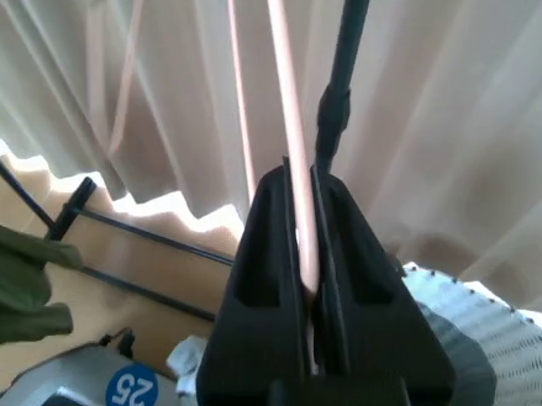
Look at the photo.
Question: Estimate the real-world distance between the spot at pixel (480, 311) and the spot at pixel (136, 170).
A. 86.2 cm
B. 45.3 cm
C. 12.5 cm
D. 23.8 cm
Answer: A.

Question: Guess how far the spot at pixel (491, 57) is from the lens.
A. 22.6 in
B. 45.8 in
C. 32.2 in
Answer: A.

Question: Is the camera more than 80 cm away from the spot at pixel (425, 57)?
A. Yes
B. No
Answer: B.

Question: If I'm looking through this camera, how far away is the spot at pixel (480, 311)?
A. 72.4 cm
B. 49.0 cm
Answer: A.

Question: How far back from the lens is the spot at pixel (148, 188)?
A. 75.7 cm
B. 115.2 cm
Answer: B.

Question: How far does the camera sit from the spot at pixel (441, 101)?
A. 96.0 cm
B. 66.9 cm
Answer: B.

